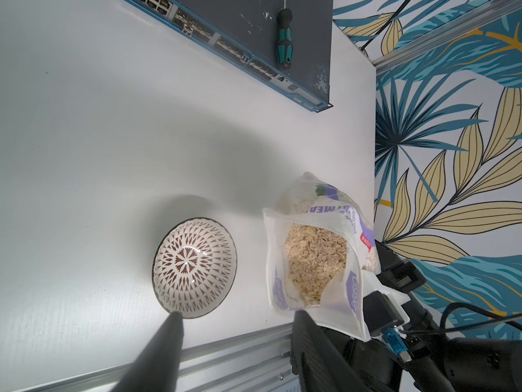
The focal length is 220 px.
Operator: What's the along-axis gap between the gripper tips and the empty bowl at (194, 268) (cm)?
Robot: 17.4 cm
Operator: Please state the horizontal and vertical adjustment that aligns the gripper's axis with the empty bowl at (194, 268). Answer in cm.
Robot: 6.1 cm left, 14.1 cm down
